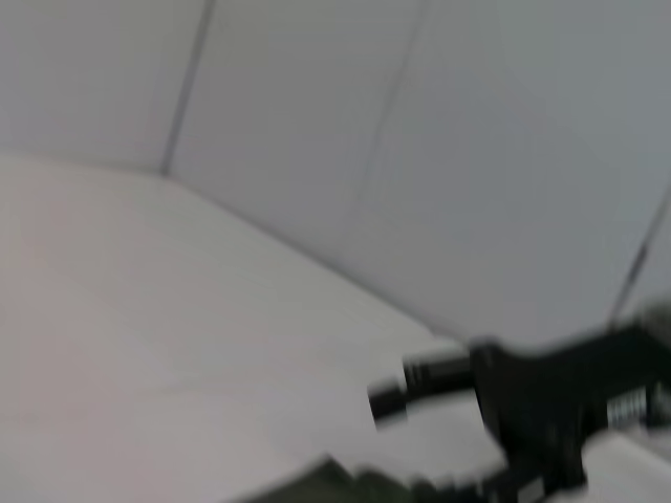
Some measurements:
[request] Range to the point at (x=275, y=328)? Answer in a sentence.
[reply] The point at (x=275, y=328) is at a depth of 24.5 in.
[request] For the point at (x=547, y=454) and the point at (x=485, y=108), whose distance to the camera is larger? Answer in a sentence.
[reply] Looking at the point at (x=547, y=454) and the point at (x=485, y=108), the one further back is the point at (x=485, y=108).
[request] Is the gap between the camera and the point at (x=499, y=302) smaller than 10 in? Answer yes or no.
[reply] No
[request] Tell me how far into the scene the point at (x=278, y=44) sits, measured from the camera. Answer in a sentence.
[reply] The range from the camera to the point at (x=278, y=44) is 38.1 in.
